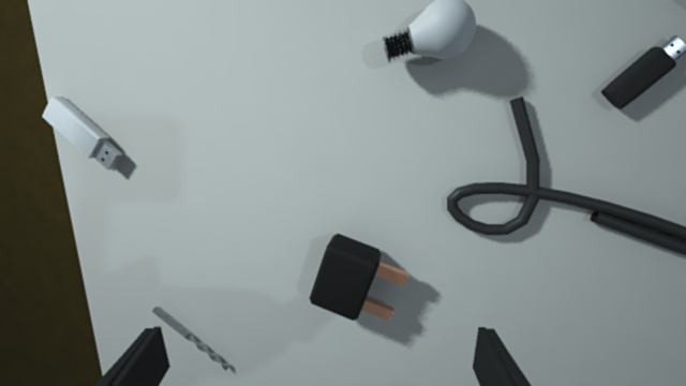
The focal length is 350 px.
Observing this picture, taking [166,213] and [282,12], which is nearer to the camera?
[282,12]

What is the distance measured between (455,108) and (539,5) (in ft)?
0.172

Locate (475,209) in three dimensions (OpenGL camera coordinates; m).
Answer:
(0.066, -0.008, -0.174)

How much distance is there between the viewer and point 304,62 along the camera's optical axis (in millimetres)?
172

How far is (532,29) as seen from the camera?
15.0 cm

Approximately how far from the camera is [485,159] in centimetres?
16.7

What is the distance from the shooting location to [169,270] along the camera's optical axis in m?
0.220

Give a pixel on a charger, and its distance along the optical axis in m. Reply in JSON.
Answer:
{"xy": [352, 279], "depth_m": 0.174}

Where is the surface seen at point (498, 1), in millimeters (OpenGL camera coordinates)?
(67, 82, -150)

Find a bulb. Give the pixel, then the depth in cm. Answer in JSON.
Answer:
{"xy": [435, 32], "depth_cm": 13.8}

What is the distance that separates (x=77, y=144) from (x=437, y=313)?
8.83 inches

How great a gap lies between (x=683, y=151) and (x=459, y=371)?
15.1 centimetres

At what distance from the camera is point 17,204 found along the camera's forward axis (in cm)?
110.9

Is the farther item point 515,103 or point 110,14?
point 110,14

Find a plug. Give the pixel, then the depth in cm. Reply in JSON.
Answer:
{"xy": [644, 73], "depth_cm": 14.1}

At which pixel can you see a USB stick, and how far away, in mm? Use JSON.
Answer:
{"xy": [81, 132], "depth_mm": 198}

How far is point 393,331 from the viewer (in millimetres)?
200

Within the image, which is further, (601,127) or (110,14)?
(110,14)

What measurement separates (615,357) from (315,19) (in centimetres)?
22.5

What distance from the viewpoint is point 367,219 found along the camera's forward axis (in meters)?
0.186

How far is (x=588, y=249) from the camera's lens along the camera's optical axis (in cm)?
16.8
